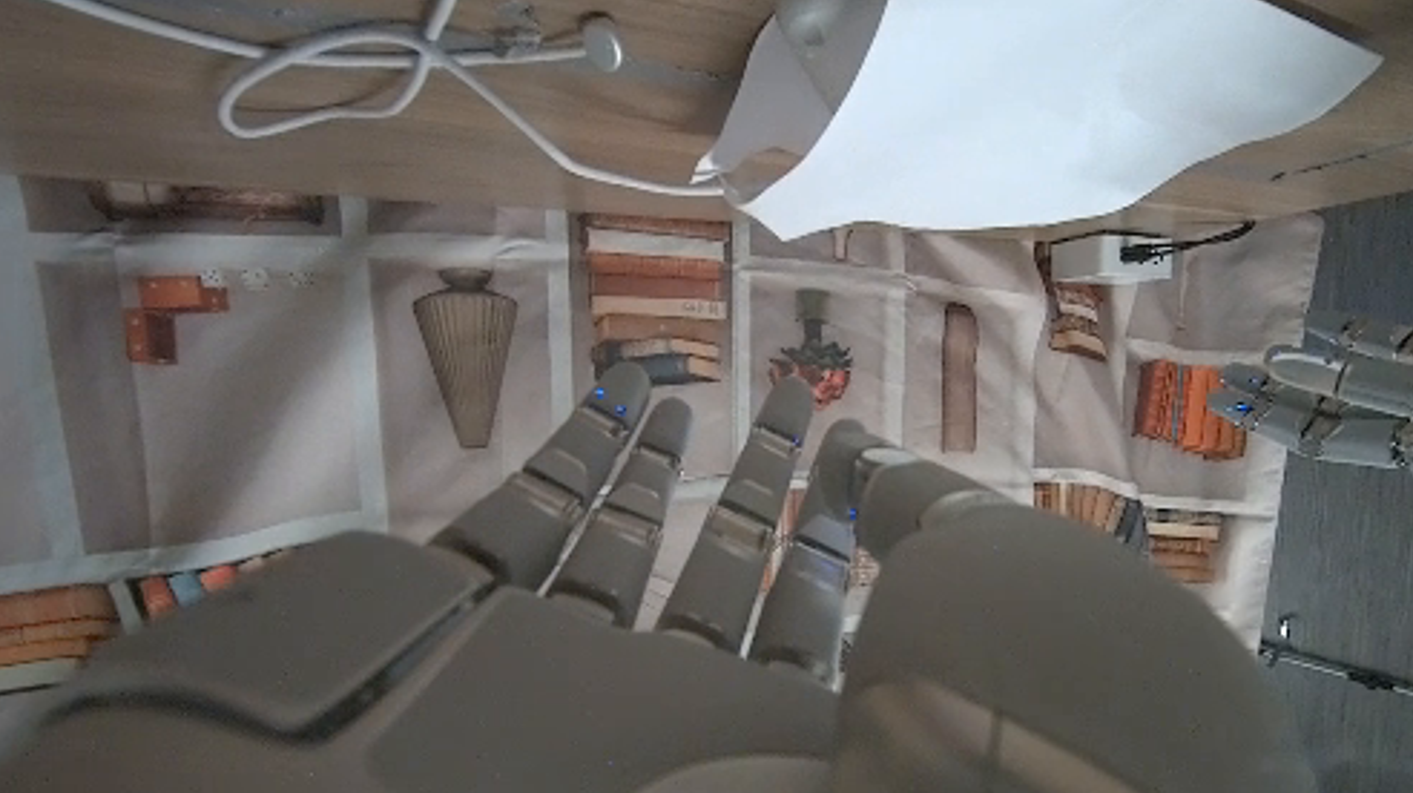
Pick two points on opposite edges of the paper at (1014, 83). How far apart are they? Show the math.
True size ≈ 29.6 cm
Opposite edges: (738, 97), (1375, 67)
Apparent size = √((1375 - 738)² + (97 - 67)²) = 638 px
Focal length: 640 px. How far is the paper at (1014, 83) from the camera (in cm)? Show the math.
Distance from the camera = focal length · true size / apparent size = 640 · 29.6 / 638 = 29.7 cm
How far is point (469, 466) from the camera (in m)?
0.542
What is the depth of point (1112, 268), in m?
0.757
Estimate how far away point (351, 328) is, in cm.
48.9
